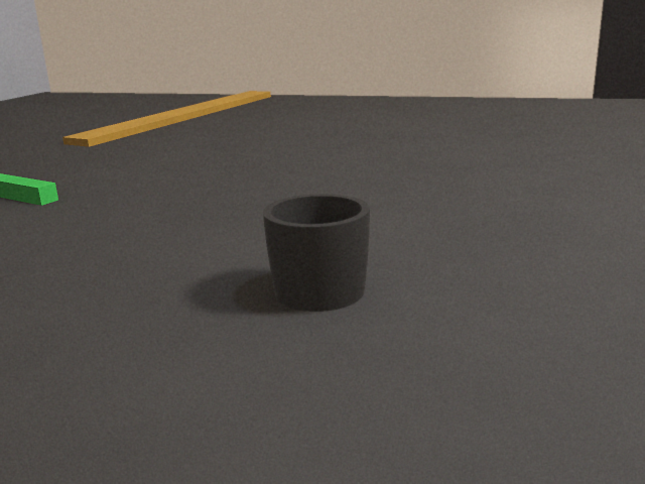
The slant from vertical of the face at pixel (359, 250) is 4°.
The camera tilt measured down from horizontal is 21°.
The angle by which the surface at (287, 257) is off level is 87°.
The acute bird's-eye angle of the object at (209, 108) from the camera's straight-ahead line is 29°.
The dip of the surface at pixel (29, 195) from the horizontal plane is 90°.
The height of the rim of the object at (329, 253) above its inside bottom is 3.1cm.
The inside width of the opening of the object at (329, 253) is 3.4cm.
